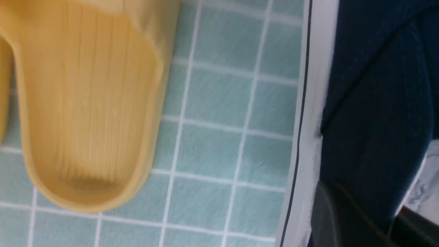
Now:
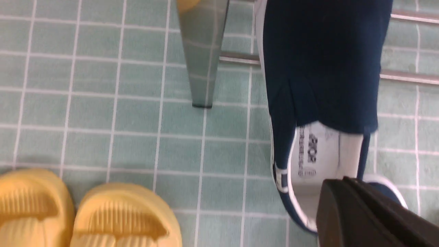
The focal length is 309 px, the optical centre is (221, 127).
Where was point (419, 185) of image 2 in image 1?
out of view
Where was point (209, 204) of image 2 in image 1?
out of view
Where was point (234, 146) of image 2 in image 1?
out of view
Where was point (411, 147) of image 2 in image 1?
out of view
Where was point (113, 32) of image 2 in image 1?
out of view
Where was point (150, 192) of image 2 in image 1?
out of view
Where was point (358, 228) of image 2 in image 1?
on the gripper
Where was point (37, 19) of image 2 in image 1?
out of view
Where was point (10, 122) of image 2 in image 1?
out of view
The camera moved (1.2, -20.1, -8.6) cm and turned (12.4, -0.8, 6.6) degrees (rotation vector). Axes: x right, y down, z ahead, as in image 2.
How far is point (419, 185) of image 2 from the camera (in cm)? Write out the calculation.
In image 1: out of view, so can't triangulate
Estimated depth ≈ 34.0 cm
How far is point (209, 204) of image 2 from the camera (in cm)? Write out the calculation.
In image 1: out of view, so can't triangulate
Estimated depth ≈ 32.5 cm
